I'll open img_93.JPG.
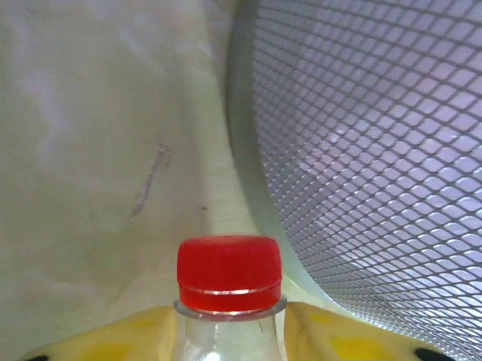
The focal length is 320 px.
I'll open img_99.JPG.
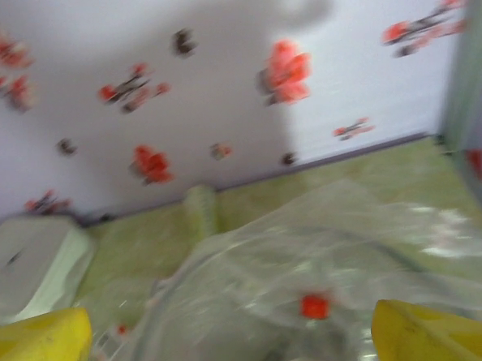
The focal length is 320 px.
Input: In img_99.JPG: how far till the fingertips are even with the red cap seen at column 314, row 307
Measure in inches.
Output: 7.6 inches.
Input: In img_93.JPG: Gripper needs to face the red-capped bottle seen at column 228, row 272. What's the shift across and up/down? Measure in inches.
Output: Left by 0.0 inches / up by 1.0 inches.
